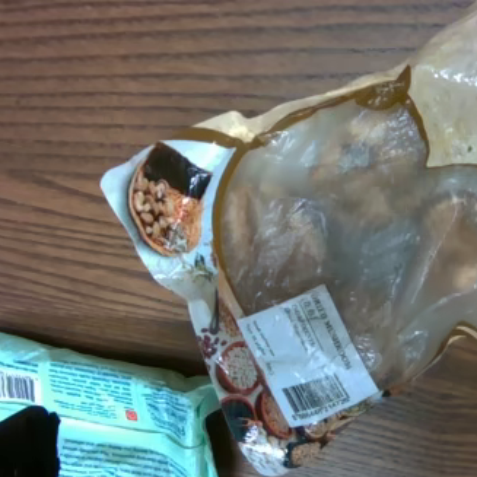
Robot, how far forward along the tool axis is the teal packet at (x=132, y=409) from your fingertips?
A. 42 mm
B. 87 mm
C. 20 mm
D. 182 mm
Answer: B
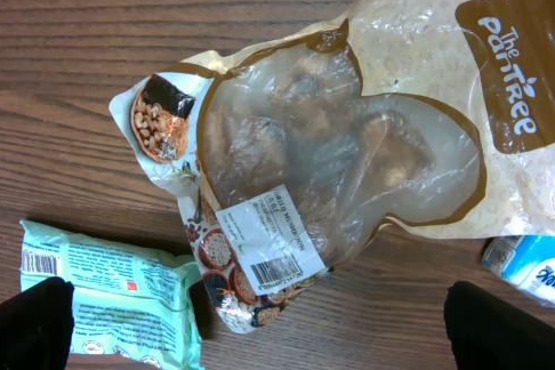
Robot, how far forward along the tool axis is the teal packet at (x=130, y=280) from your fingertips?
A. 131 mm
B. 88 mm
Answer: B
